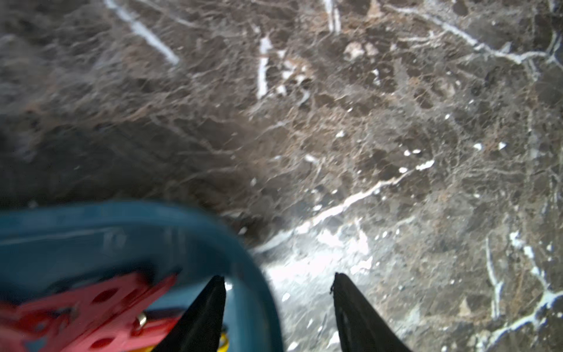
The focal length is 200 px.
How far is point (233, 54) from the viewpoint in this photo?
0.129m

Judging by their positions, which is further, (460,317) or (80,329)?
(460,317)

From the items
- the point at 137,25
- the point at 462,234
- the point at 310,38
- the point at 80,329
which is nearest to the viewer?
the point at 80,329

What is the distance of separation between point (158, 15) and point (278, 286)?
0.179 meters

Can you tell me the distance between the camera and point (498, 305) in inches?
7.02

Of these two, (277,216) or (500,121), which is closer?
(277,216)

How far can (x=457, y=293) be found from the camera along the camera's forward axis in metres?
0.168

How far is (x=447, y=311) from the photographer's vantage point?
16.6cm

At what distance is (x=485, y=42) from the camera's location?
0.171 m

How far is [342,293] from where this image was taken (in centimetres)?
8.3

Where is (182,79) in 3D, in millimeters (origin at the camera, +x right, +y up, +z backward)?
(-58, 53, -122)

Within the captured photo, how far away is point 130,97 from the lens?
117 millimetres

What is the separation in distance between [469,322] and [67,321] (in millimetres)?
287

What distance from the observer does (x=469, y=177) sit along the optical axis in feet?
0.556

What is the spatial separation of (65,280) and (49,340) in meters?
0.025

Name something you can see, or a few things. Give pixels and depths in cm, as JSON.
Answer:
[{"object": "clothespins", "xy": [88, 305], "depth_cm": 10.0}]

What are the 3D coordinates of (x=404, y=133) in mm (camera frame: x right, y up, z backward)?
(101, 27, -155)

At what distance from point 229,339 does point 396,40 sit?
23.3 cm
